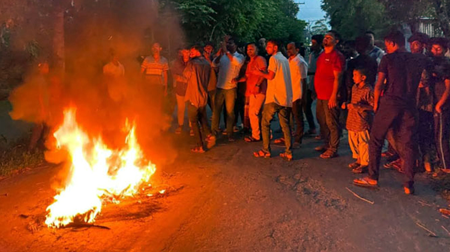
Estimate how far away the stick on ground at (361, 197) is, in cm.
511.7
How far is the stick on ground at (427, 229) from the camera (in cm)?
421.1
